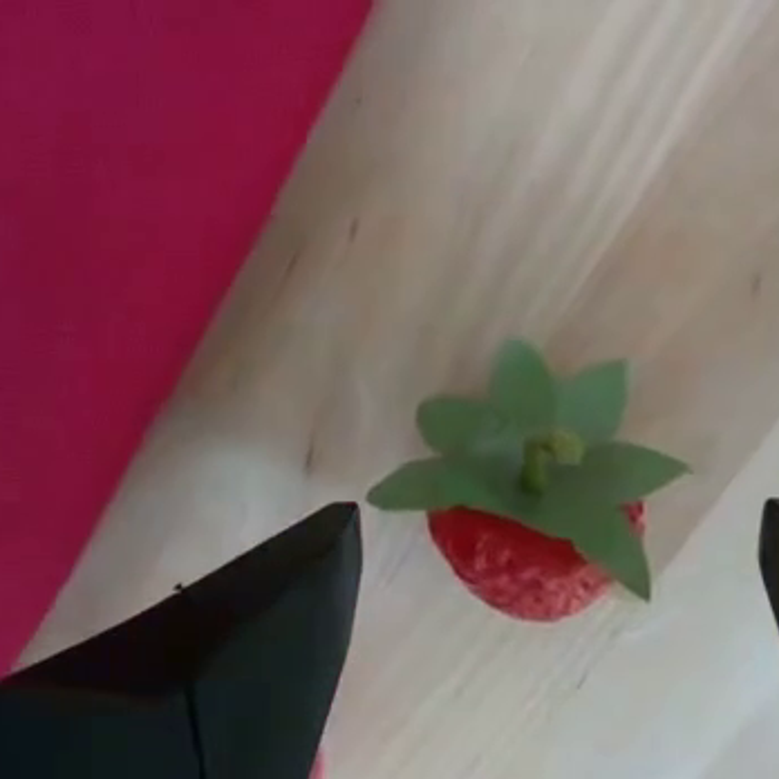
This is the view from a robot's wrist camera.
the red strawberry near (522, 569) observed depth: 0.100 meters
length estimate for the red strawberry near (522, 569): 0.025 meters
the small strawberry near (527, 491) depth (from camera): 0.101 meters
